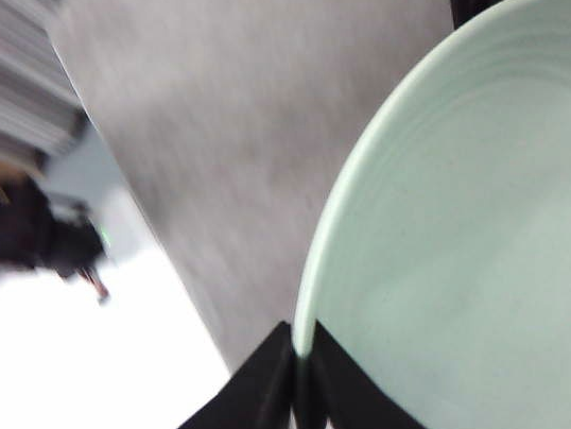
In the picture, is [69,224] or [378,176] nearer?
[378,176]

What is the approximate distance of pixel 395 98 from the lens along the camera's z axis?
103 mm

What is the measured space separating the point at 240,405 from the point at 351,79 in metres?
0.42

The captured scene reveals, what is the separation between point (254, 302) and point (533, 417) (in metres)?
0.31

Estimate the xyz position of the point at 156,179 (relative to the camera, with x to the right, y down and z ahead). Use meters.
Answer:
(-0.141, -0.038, 0.530)

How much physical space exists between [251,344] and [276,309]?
0.04 m

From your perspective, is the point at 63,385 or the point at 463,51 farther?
the point at 63,385

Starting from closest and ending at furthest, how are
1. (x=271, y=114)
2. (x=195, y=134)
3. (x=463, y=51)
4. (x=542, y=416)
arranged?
(x=463, y=51) < (x=542, y=416) < (x=271, y=114) < (x=195, y=134)

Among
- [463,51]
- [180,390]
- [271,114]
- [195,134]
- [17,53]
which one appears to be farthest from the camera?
[17,53]

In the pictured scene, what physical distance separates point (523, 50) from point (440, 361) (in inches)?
3.54

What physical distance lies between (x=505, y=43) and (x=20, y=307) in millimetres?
589

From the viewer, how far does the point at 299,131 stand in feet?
1.55

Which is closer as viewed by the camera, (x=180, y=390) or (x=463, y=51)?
(x=463, y=51)

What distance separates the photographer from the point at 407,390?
0.13 metres

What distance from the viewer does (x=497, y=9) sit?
11.0cm

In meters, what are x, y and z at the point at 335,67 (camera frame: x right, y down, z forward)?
(0.050, -0.146, 0.477)

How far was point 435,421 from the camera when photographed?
14.0 centimetres

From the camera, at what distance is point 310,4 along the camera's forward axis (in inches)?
20.10

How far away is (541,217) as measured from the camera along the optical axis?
0.15 metres

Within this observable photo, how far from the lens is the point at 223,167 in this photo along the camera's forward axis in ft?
1.64

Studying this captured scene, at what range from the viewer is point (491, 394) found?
0.493ft

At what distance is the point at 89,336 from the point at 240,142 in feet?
0.85

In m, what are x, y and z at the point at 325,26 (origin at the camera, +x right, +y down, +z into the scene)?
(0.041, -0.194, 0.496)
